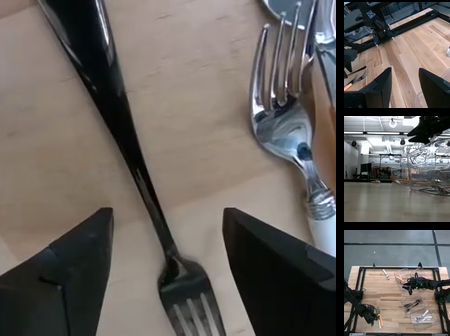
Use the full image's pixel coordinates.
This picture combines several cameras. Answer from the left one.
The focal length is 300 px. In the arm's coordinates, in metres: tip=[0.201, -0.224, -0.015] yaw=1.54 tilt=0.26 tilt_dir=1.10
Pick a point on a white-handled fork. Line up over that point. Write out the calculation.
White-handled fork: at (301, 148)
Going straight down, the gripper lands at: (168, 219)
Offset right in the image: about 0.048 m
Offset up in the image: about 0.024 m
Image right, in the arm's axes = (cos(yaw), sin(yaw)) = (cos(1.54), sin(1.54)) = (0.031, 1.000)
Image up, in the arm's axes = (-sin(yaw), cos(yaw)) = (-1.000, 0.031)
Move = offset right * image right + offset up * image up = 0.048 * (0.031, 1.000) + 0.024 * (-1.000, 0.031) = (-0.023, 0.049) m
Goal = tip + move = (0.201, -0.224) + (-0.023, 0.049) = (0.178, -0.175) m
Length of the move = sqrt((-0.023)^2 + 0.049^2) = 0.054 m
Already lined up (within 0.02 m)? 0.054 >= 0.02, so no
